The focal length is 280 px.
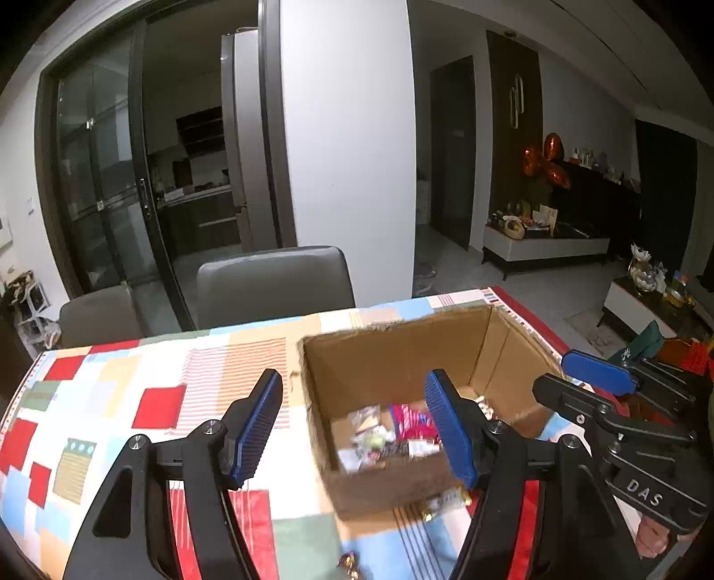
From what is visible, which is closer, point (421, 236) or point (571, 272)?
point (571, 272)

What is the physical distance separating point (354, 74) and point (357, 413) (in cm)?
125.2

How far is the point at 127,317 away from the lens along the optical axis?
0.514 meters

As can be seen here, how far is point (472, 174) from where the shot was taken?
229.3cm

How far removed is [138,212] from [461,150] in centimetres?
282.3

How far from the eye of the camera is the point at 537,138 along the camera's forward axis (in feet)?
5.873

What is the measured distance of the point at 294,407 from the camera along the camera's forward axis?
1.208 ft

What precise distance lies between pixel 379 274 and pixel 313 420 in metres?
1.277

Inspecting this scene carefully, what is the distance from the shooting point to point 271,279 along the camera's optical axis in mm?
592

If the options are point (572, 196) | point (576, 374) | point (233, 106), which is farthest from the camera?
point (572, 196)

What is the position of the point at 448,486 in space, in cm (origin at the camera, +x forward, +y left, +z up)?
(23.1, -10.1, -19.5)

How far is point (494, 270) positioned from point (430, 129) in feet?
6.412

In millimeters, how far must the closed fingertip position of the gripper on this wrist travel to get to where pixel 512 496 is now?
94

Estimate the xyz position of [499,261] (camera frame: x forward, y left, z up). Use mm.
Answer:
(2228, -1319, 380)

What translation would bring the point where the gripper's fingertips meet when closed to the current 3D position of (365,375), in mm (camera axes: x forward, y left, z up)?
(173, -13, -47)

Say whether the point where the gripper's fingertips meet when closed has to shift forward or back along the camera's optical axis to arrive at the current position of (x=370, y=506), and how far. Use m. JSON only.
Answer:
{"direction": "forward", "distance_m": 0.073}

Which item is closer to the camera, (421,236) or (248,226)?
(248,226)

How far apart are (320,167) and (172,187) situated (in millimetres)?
2931

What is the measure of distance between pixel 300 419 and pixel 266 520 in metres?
0.153

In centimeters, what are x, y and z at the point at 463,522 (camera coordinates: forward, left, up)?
(21.0, -12.0, -23.8)

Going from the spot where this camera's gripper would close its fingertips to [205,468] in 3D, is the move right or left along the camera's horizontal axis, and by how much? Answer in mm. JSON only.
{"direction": "left", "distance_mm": 36}

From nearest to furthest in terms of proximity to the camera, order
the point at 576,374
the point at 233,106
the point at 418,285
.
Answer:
the point at 576,374 → the point at 233,106 → the point at 418,285

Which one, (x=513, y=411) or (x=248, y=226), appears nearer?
(x=513, y=411)

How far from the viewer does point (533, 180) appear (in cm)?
199.8

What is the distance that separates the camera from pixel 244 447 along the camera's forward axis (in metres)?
0.066

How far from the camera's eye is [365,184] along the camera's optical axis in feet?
3.826

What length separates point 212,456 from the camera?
57 millimetres
